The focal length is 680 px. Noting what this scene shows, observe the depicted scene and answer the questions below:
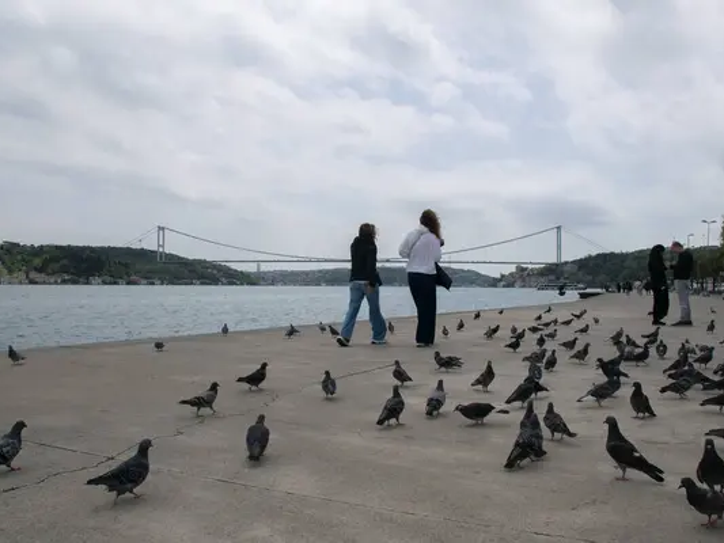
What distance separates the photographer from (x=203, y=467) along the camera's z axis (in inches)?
148

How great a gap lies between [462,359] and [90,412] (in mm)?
5084

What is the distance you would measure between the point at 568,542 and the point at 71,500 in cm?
226

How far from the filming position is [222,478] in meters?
3.53

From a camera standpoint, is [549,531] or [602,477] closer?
[549,531]

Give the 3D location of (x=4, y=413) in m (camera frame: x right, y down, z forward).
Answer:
(-2.70, 1.07, 5.17)

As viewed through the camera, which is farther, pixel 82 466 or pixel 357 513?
pixel 82 466

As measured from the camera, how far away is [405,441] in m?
4.34

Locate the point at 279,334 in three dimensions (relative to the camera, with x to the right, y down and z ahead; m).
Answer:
(-1.68, 1.28, 13.76)

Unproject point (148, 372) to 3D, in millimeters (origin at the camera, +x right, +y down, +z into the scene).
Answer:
(-2367, 1125, 7558)

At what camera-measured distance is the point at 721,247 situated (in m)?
62.9

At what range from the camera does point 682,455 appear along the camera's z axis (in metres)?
4.00

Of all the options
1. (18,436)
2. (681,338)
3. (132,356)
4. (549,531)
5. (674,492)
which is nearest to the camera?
(549,531)

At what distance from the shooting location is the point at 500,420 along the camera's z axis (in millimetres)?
5102

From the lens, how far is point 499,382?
6.92m

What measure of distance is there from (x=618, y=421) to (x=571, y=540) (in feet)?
8.45

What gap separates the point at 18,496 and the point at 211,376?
408 cm

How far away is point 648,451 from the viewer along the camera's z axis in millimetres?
4096

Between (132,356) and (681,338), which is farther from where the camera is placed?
(681,338)

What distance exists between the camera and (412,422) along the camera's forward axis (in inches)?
195

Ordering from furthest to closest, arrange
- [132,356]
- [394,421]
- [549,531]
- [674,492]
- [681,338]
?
[681,338]
[132,356]
[394,421]
[674,492]
[549,531]

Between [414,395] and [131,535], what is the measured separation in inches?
141

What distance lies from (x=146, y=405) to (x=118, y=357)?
3.71 meters
